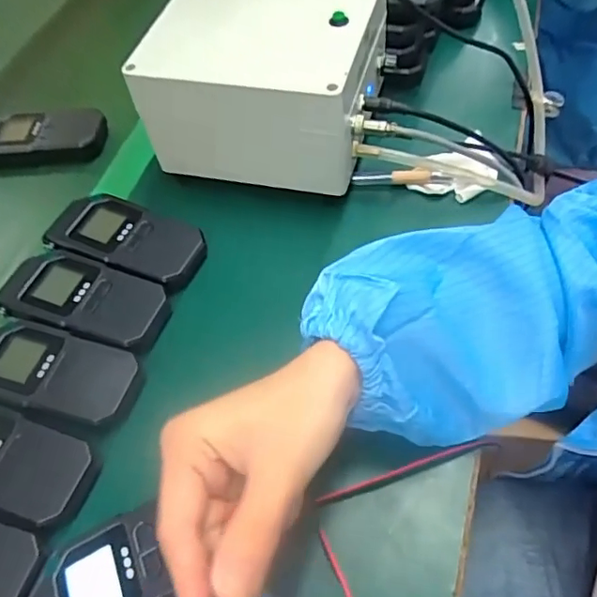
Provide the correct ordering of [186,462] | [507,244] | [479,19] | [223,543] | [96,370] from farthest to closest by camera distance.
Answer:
1. [479,19]
2. [96,370]
3. [507,244]
4. [186,462]
5. [223,543]

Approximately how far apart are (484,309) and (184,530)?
7.70 inches

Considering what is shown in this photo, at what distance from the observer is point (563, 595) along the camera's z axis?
392 millimetres

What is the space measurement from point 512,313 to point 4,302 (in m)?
0.340

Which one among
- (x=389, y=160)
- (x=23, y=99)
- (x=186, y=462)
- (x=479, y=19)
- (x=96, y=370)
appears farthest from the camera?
(x=23, y=99)

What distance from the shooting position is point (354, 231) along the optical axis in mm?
440

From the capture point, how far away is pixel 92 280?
1.324 feet

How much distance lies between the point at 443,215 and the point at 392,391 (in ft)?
0.694

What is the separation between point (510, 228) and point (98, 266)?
28.6 centimetres

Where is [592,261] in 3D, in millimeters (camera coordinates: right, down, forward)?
(176, -21, 321)

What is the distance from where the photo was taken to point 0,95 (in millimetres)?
711

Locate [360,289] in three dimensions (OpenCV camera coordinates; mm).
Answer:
(32, -4, 281)

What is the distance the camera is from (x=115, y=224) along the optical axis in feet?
1.409

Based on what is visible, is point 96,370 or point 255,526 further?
point 96,370

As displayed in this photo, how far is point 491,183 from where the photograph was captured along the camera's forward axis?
1.409 ft

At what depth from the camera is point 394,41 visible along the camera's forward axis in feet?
1.598

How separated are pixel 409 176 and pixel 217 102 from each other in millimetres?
159

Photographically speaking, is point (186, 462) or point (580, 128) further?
point (580, 128)

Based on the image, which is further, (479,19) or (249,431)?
(479,19)

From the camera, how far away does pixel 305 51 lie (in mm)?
522

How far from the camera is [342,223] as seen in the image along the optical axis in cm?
43.7

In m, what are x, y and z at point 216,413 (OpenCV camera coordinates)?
(-0.037, 0.053, 0.247)

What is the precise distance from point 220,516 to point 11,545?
145 mm
